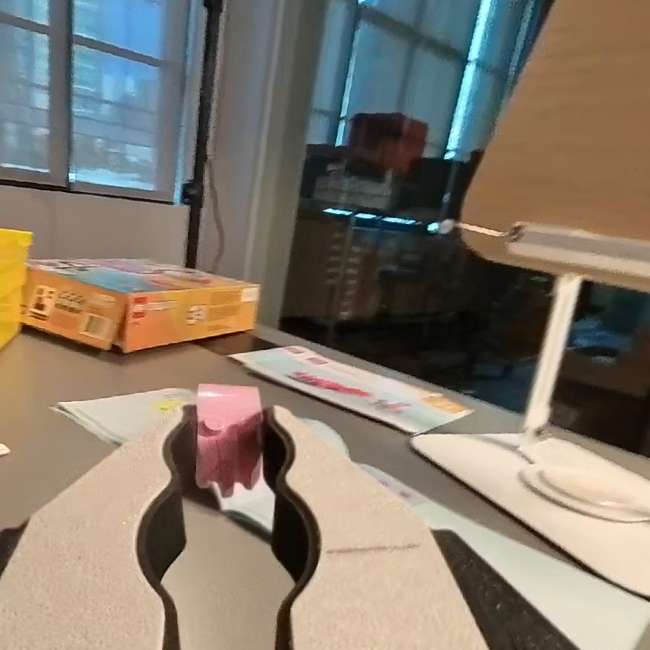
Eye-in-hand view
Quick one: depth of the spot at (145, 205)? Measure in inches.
Around 145.8 in.
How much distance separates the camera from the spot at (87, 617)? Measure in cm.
6.9 cm.
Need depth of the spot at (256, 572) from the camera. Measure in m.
Roughly 0.276 m.
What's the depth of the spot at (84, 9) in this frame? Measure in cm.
Maybe 333.7 cm.
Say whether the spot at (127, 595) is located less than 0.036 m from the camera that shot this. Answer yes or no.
no
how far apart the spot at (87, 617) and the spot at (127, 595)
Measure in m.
I get 0.006 m.
